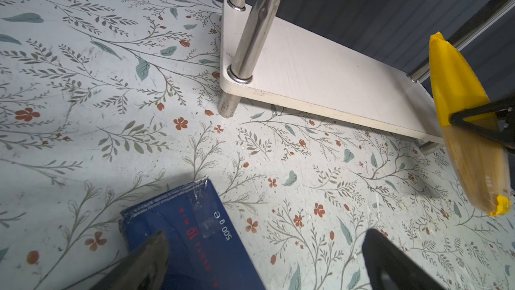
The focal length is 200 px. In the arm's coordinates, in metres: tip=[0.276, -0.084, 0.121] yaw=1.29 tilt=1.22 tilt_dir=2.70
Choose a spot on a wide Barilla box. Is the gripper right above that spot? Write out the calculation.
Wide Barilla box: at (210, 275)
Where the gripper would land: (225, 268)
Offset right in the image: about -0.010 m
Offset up in the image: about -0.005 m
Image right, in the arm's axes = (cos(yaw), sin(yaw)) = (cos(1.29), sin(1.29)) = (0.277, 0.961)
Image up, in the arm's axes = (-sin(yaw), cos(yaw)) = (-0.961, 0.277)
Move = offset right * image right + offset up * image up = -0.010 * (0.277, 0.961) + (-0.005) * (-0.961, 0.277) = (0.002, -0.011) m
Goal = tip + move = (0.276, -0.084) + (0.002, -0.011) = (0.278, -0.095) m
Distance to move = sqrt(0.002^2 + (-0.011)^2) = 0.011 m
Lined up (within 0.02 m)? 0.011 < 0.02, so yes
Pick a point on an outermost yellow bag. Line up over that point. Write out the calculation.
Outermost yellow bag: at (478, 157)
Where the gripper would land: (225, 268)
Offset right in the image: about 0.337 m
Offset up in the image: about 0.128 m
Image right, in the arm's axes = (cos(yaw), sin(yaw)) = (cos(1.29), sin(1.29)) = (0.277, 0.961)
Image up, in the arm's axes = (-sin(yaw), cos(yaw)) = (-0.961, 0.277)
Move = offset right * image right + offset up * image up = 0.337 * (0.277, 0.961) + 0.128 * (-0.961, 0.277) = (-0.030, 0.359) m
Goal = tip + move = (0.276, -0.084) + (-0.030, 0.359) = (0.246, 0.275) m
Distance to move = sqrt((-0.030)^2 + 0.359^2) = 0.360 m
Lined up before moving (within 0.02 m)? 0.360 >= 0.02, so no
